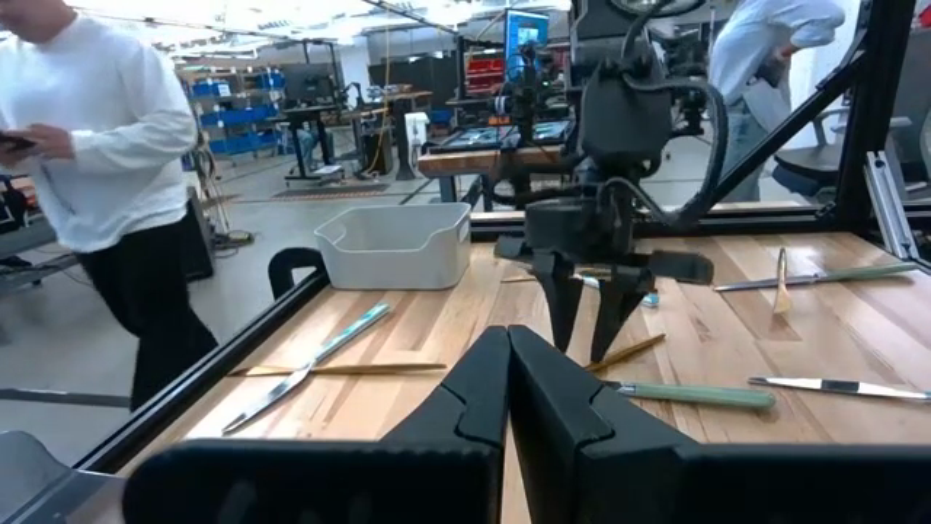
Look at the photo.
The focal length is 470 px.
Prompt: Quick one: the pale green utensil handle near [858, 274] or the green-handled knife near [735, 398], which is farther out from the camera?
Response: The pale green utensil handle.

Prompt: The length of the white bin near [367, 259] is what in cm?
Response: 19.9 cm.

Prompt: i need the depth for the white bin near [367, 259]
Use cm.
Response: 61.4 cm.

